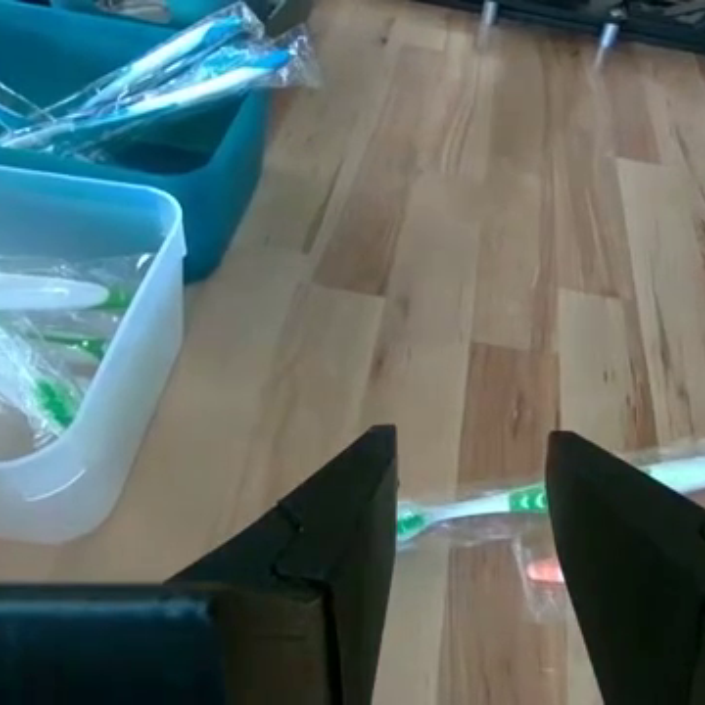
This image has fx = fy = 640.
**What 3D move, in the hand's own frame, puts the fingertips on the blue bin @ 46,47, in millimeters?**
Left by 216 millimeters, then up by 98 millimeters, then forward by 286 millimeters.

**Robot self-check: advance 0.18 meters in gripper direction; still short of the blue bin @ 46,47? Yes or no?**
Yes.

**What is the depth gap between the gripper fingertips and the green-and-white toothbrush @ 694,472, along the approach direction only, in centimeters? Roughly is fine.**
14 centimeters.

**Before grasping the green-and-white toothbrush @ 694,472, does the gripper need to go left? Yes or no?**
No.

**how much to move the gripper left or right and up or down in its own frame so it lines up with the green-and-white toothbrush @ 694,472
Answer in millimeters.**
Right by 107 millimeters, then down by 83 millimeters.

